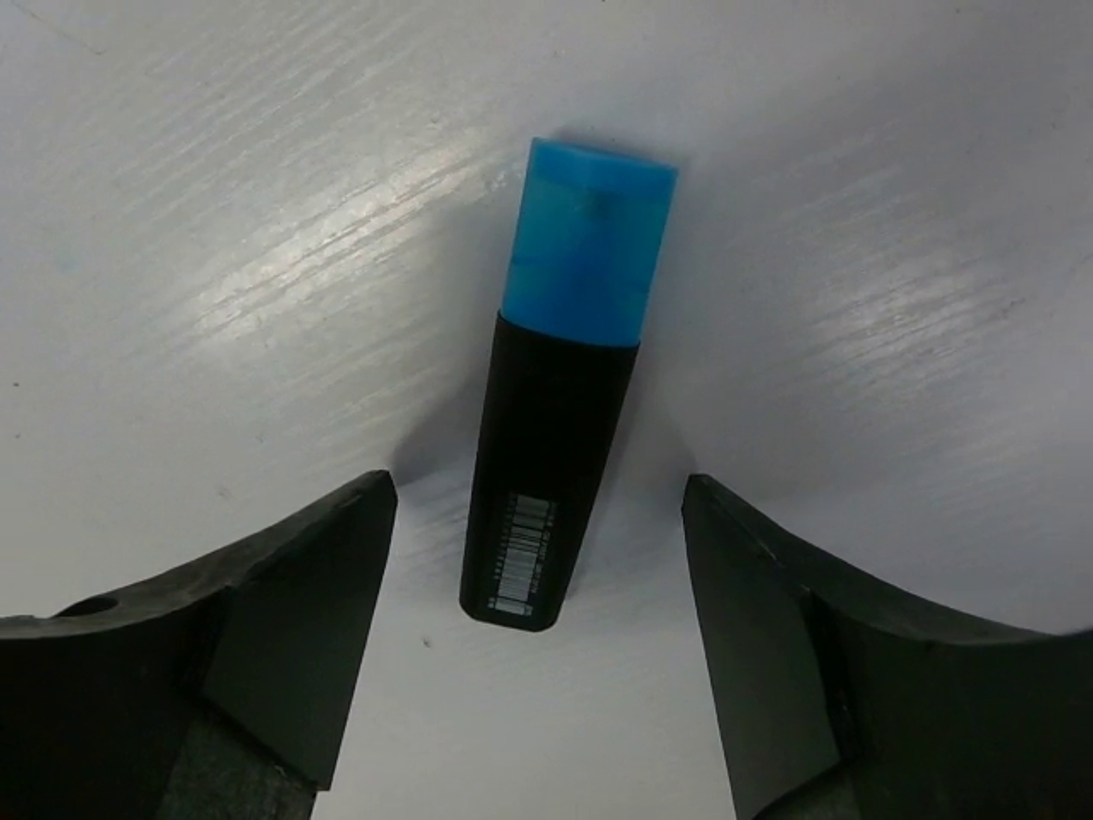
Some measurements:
Test: the blue-capped marker at 593,209 width greater than 4 centimetres?
=> no
Depth reading at the blue-capped marker at 593,209 in centimetres?
=> The blue-capped marker at 593,209 appears at a camera distance of 11.3 centimetres.
